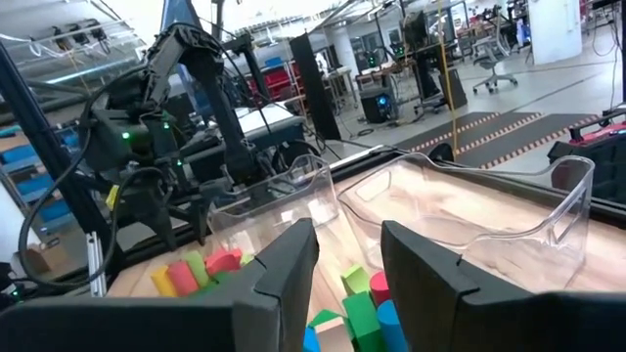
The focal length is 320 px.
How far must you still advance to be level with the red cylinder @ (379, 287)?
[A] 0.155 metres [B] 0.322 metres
A
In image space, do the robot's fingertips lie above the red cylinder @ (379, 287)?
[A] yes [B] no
A
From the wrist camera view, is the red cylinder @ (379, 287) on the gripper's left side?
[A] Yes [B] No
B
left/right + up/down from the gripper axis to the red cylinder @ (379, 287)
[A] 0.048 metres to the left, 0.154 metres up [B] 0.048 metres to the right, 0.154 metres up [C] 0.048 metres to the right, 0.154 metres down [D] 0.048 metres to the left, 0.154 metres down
C
